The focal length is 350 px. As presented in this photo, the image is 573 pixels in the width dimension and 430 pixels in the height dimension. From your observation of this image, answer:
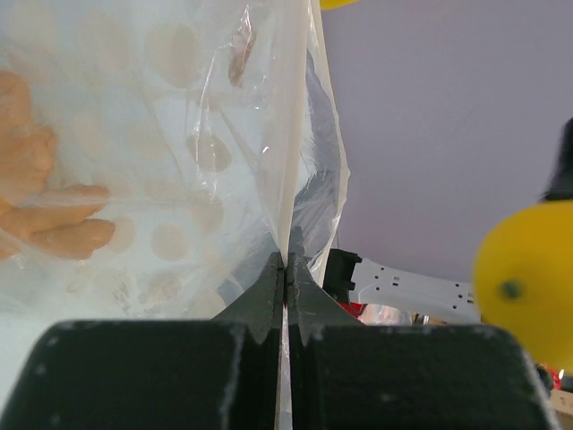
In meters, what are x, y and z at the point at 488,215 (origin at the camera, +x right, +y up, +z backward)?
(0.433, -0.013, -0.746)

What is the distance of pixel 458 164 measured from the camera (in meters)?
0.72

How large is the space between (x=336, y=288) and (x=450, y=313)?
6.53 inches

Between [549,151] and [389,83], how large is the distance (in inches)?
12.69

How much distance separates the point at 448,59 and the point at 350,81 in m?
0.18

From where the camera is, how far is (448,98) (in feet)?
2.18

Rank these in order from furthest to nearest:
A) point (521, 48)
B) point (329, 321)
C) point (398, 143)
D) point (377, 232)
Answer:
point (377, 232), point (398, 143), point (521, 48), point (329, 321)

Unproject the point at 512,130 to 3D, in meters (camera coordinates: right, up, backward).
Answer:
(0.421, 0.146, -0.648)

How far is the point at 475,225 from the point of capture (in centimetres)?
76.8

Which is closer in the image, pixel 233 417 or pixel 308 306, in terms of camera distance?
pixel 233 417

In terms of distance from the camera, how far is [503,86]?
61.9 cm

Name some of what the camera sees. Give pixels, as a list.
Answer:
- pale film (289, 215)

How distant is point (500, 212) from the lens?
73.5cm

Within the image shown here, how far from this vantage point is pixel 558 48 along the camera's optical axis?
0.56 metres

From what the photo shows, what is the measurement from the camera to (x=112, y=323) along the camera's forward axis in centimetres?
3.5

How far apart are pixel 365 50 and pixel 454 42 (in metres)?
0.15

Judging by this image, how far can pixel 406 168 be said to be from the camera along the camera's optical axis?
2.516 feet

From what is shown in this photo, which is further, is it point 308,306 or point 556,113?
point 556,113
